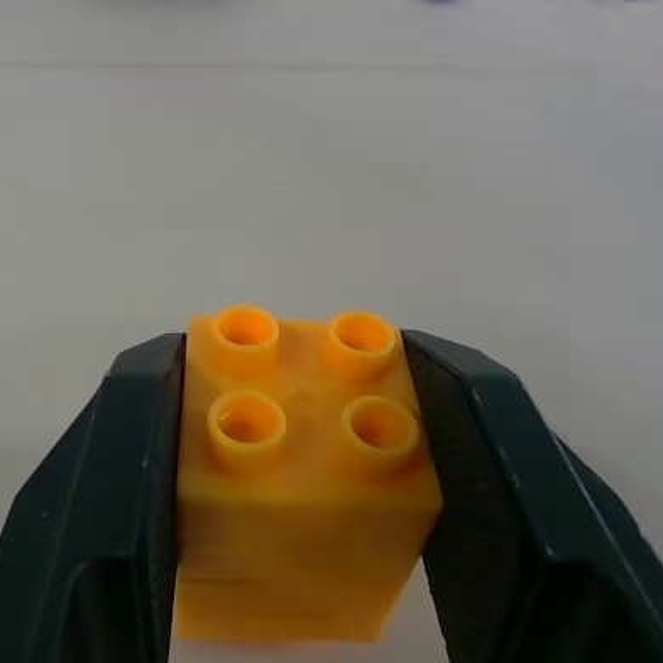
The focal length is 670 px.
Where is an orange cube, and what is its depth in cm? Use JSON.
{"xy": [300, 472], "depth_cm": 7.7}
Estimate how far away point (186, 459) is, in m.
0.077
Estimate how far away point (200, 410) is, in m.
0.083
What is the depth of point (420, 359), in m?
0.088
